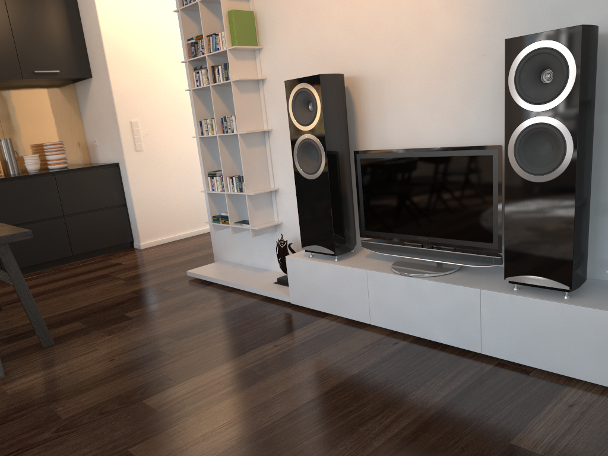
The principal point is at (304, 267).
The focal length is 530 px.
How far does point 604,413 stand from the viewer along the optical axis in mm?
1878

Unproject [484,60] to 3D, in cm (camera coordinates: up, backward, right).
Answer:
(94, -238, 82)

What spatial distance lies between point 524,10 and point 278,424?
1.97 meters

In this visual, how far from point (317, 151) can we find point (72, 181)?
10.4 ft

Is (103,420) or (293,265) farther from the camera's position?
(293,265)

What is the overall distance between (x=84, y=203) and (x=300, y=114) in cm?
311

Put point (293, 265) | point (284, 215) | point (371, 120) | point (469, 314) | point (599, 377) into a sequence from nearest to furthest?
1. point (599, 377)
2. point (469, 314)
3. point (371, 120)
4. point (293, 265)
5. point (284, 215)

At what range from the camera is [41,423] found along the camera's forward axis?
2206mm

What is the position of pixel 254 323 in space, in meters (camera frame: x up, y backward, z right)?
(-0.33, -3.08, -0.29)

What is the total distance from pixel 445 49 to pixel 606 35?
700 mm

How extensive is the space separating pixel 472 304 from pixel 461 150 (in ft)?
2.27

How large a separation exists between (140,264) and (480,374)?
343 cm

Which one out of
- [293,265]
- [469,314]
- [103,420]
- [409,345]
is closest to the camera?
[103,420]

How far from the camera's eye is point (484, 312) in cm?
230

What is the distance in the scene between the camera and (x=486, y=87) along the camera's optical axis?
94.6 inches

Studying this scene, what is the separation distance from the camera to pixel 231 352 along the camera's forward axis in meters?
2.71

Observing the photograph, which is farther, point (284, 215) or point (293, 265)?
point (284, 215)

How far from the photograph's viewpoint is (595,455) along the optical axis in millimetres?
1666

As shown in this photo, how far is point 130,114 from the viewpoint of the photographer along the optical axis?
17.0 ft

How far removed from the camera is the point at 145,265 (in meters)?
4.72

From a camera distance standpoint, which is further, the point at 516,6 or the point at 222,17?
the point at 222,17

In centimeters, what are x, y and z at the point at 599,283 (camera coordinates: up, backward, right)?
(-7, -222, 125)

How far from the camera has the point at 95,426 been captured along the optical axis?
2.14 m
